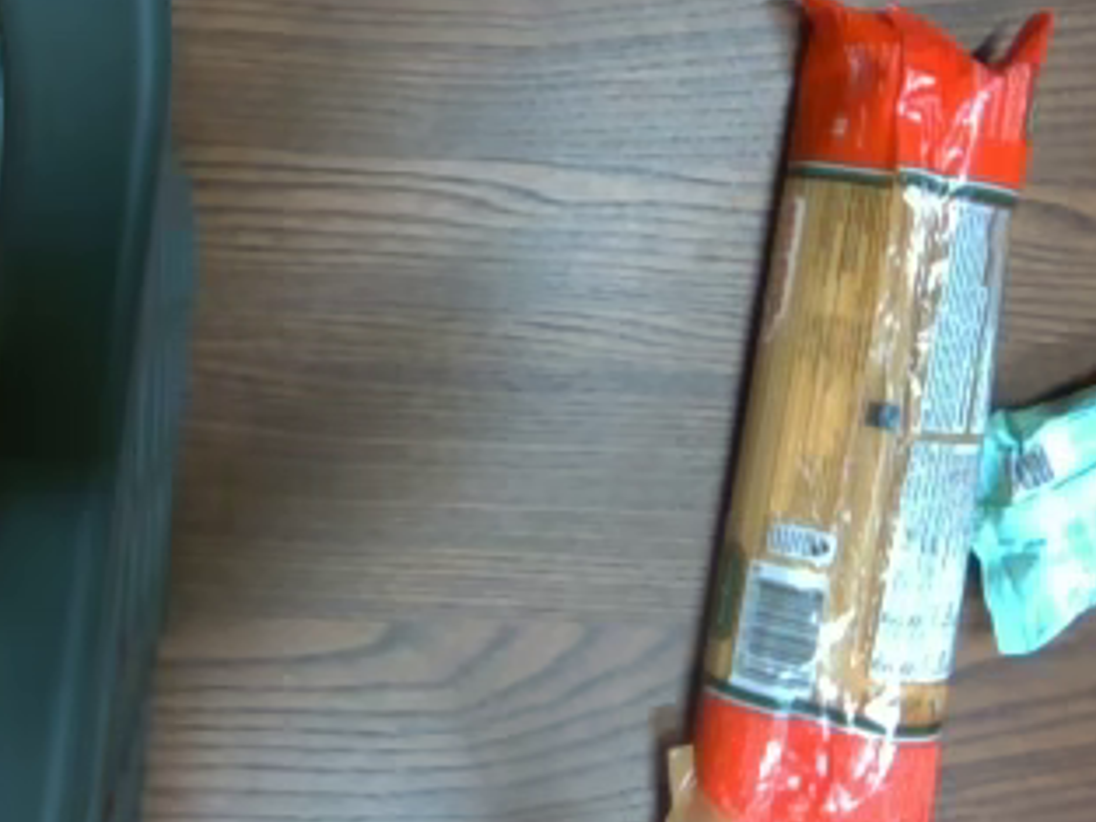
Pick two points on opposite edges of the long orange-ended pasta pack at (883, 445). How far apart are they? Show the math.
Real size ≈ 7.7 cm
Edges: (742, 425), (978, 460)
Size in pixels = sqrt((978 - 742)^2 + (460 - 425)^2) = 239 px
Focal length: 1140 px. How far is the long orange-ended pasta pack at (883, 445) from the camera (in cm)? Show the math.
Distance from the camera = focal length * real size / size in pixels = 1140 * 7.7 / 239 = 36.7 cm
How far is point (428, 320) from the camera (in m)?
0.397
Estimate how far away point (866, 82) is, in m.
0.375
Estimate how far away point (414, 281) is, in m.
0.396
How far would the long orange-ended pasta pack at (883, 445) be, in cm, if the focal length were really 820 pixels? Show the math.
Distance from the camera = focal length * real size / size in pixels = 820 * 7.7 / 239 = 26.4 cm
